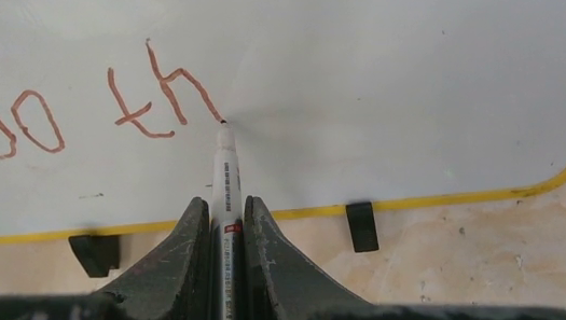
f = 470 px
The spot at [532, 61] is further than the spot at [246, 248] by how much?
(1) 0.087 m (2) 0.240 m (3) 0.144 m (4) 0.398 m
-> (1) 0.087 m
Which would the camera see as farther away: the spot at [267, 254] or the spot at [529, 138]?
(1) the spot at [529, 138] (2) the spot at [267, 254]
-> (1) the spot at [529, 138]
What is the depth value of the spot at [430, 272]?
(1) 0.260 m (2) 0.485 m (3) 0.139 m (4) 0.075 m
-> (1) 0.260 m
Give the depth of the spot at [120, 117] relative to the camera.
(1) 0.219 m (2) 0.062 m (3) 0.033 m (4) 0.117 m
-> (1) 0.219 m
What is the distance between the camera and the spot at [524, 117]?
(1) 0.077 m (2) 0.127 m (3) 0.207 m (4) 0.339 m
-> (3) 0.207 m
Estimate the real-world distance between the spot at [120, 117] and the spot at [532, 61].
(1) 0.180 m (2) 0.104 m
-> (1) 0.180 m
